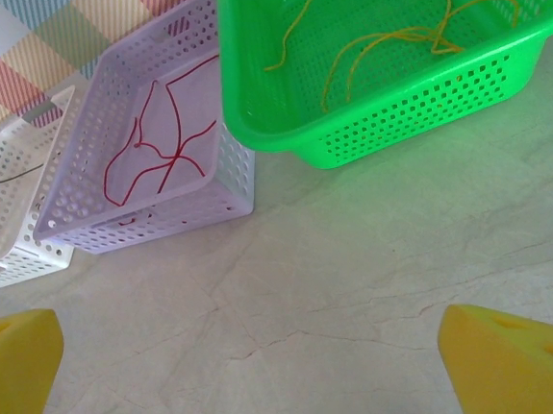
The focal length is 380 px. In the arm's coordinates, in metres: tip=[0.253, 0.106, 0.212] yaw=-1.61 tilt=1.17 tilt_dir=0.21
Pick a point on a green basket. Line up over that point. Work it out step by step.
Green basket: pixel (411, 91)
Where the gripper would land: (415, 410)
Error right in the picture ≈ 0.060 m
Error up in the picture ≈ 0.162 m
Picture right, in the arm's axes = (cos(yaw), sin(yaw)) = (cos(-1.61), sin(-1.61)) = (-0.039, -0.999)
Picture up, in the arm's axes = (-sin(yaw), cos(yaw)) = (0.999, -0.039)
Move = error right · picture right + error up · picture up = 0.060 · (-0.039, -0.999) + 0.162 · (0.999, -0.039) = (0.159, -0.066) m
Goal = tip + move = (0.253, 0.106) + (0.159, -0.066) = (0.412, 0.040) m
Length of the move = √(0.159² + (-0.066)²) = 0.172 m
Lined up before moving (within 0.02 m)? 0.172 ≥ 0.02, so no
